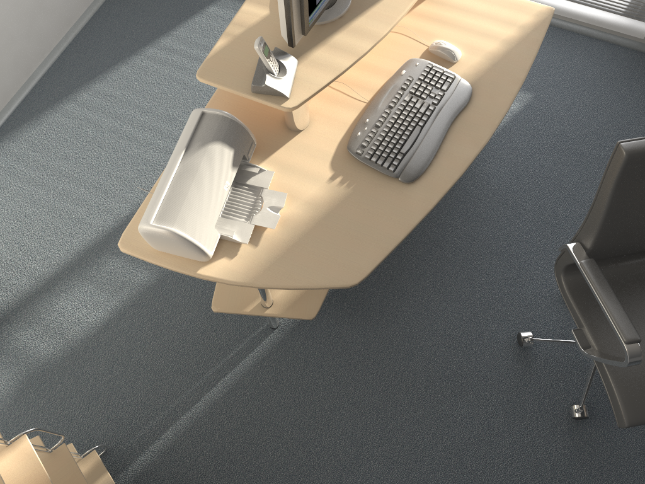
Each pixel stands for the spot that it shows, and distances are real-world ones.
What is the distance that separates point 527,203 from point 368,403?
3.80ft

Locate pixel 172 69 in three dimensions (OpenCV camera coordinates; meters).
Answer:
(-0.78, -0.90, 2.90)

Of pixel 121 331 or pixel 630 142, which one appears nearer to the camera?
pixel 630 142

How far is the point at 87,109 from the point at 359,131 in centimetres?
167

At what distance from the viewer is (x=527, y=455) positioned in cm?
208

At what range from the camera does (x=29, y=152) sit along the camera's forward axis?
2.69 meters

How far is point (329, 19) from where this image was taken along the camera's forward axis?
5.93ft

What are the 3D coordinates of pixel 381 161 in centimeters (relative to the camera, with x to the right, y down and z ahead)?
(18, -25, 175)

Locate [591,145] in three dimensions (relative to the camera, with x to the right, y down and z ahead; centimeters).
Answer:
(128, -46, 266)

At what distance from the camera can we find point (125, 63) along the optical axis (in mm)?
2921

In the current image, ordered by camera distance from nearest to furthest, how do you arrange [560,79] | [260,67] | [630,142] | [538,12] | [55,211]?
[630,142]
[260,67]
[538,12]
[55,211]
[560,79]

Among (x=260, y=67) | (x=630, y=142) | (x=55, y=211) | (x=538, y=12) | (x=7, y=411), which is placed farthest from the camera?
(x=55, y=211)

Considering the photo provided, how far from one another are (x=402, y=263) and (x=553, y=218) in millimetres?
720

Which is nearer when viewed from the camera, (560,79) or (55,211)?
(55,211)

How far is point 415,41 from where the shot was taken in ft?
6.51

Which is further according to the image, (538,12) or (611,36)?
(611,36)

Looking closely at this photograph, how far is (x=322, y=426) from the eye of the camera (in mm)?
2137

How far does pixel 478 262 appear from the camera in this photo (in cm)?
241

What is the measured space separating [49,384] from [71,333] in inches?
8.4

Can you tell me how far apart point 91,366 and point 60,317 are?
0.27 metres

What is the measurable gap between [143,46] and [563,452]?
2745mm

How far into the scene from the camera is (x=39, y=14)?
109 inches

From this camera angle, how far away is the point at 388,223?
168 centimetres
